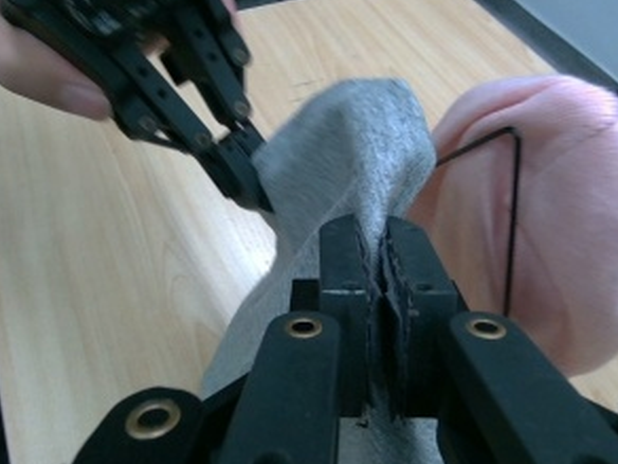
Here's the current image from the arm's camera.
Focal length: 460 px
Checking point column 572, row 73 against point column 28, row 452, the one with less depth is point column 28, row 452.
Comparing point column 453, row 299 with point column 585, row 380, the nearer to the camera is point column 453, row 299.
Comparing how far point column 246, row 257 and point column 396, row 229 are from the camera, the farther is point column 246, row 257.
